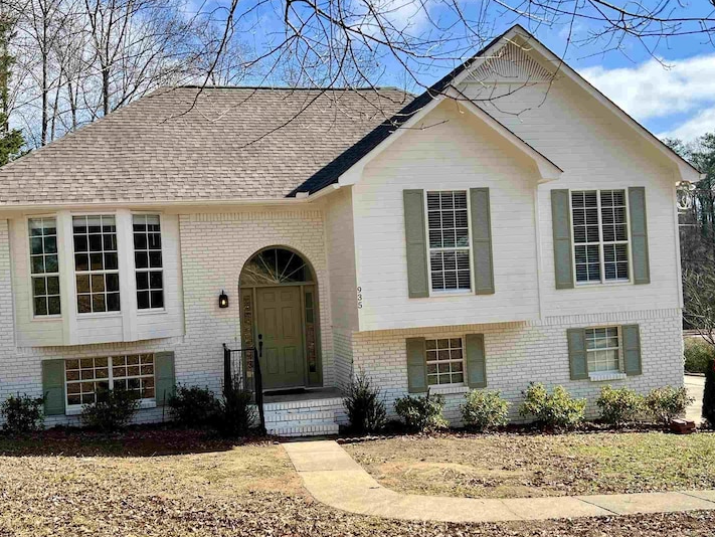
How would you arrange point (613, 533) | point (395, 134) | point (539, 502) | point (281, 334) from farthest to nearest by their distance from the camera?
point (281, 334) → point (395, 134) → point (539, 502) → point (613, 533)

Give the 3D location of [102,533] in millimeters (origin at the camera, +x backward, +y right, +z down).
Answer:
(-6763, -2411, 2501)

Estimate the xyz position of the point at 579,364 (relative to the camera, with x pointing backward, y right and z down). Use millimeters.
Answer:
(-15658, 4666, 2027)

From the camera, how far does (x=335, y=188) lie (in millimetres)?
13620

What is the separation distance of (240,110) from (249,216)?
12.1ft

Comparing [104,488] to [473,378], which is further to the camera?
[473,378]

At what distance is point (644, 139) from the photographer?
15.6 m

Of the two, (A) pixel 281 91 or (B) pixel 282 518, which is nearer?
(B) pixel 282 518

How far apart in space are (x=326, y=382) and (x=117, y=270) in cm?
496

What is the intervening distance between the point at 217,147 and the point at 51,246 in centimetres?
424

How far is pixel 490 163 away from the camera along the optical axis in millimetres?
14374

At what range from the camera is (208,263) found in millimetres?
14913

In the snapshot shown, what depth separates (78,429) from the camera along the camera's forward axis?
1375cm

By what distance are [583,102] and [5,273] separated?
12.1 metres

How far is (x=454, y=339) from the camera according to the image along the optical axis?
15187 millimetres

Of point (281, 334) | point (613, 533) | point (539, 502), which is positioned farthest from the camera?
point (281, 334)

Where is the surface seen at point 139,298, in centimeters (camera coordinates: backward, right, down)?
(-1433, -432, 59)

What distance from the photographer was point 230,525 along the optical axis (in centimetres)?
717

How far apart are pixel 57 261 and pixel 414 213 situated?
6888 millimetres

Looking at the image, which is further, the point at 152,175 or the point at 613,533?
the point at 152,175

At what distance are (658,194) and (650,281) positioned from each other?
6.07ft

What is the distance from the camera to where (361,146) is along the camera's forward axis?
14.6 meters

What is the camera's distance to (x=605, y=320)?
1573cm
